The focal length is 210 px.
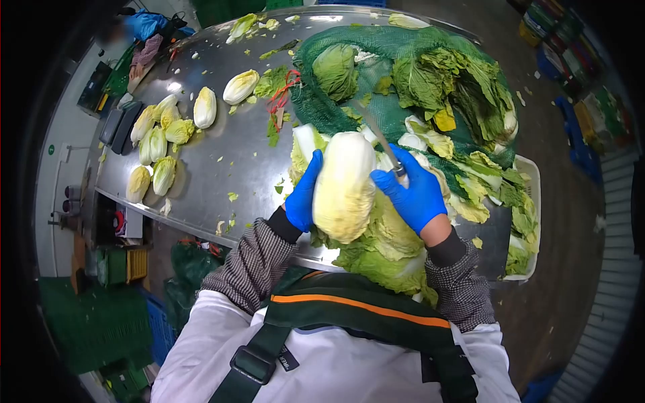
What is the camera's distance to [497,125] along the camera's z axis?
38.1 cm

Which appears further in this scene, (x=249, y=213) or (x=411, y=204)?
(x=249, y=213)

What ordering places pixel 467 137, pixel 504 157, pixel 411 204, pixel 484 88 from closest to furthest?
pixel 411 204 < pixel 484 88 < pixel 504 157 < pixel 467 137

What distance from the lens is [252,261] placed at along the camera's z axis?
0.987 feet

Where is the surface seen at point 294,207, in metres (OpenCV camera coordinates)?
(-0.065, -0.002, 0.318)

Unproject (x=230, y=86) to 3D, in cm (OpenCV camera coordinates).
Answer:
(-35.2, -41.2, 53.0)

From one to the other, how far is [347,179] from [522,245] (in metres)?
0.85

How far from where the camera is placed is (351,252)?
46.3 centimetres

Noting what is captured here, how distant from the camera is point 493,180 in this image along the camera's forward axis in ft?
1.51

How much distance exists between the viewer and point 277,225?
0.34 m

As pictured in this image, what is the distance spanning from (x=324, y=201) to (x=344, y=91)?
401 millimetres

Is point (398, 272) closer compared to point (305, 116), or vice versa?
point (398, 272)

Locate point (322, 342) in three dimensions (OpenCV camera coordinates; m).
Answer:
(-0.012, 0.129, 0.168)

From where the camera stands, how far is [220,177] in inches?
22.20

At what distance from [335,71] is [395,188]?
453 millimetres

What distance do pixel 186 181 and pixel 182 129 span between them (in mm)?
197

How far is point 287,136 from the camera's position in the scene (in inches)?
21.88

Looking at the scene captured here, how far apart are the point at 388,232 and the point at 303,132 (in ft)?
1.16

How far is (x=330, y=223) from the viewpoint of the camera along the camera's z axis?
0.955 feet

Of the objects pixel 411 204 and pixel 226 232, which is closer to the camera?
pixel 411 204

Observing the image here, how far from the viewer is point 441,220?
24.6cm

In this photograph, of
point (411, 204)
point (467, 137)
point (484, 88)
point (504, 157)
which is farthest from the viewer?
point (467, 137)

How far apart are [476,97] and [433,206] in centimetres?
43.5
